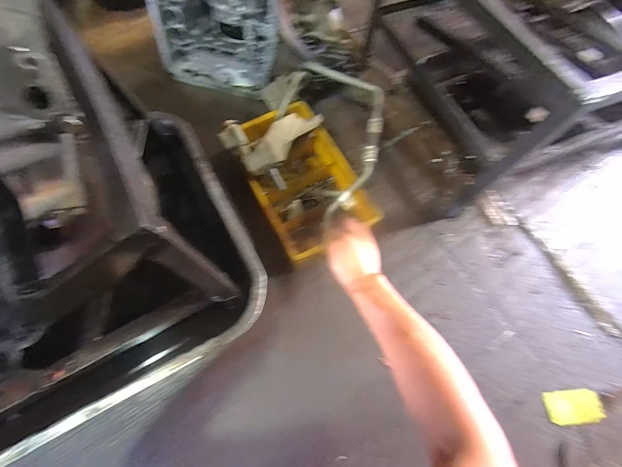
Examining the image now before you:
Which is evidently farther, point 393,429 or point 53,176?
point 393,429

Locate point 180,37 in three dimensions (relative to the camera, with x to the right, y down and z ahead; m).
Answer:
(-0.357, -0.532, 0.847)

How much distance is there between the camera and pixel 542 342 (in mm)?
605

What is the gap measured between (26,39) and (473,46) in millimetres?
907

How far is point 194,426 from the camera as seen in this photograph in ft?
1.811

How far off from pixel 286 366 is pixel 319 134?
0.514 meters

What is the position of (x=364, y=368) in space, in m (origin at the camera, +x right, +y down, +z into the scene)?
(0.105, 0.265, 0.589)

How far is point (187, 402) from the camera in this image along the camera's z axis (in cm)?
56.6

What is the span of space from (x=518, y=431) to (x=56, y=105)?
0.787 metres

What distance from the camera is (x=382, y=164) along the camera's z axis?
0.756 m

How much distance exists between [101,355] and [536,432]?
74.4 centimetres

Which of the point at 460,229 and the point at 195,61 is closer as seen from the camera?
the point at 460,229

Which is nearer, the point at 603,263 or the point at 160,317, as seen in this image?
the point at 160,317

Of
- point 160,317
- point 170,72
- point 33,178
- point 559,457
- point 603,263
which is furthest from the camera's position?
point 170,72

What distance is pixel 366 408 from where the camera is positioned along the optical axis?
0.562 metres

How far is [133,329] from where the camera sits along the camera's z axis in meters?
0.459

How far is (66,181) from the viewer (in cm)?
29.6

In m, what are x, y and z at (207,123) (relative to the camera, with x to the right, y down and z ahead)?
(-0.270, -0.284, 0.802)

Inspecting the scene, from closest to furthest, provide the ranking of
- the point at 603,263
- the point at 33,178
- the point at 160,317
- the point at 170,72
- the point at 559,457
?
the point at 33,178
the point at 160,317
the point at 559,457
the point at 603,263
the point at 170,72

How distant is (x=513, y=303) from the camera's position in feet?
2.086

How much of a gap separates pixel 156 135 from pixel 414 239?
625mm

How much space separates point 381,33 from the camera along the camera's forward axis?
2.675ft

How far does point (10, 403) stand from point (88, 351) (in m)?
0.116
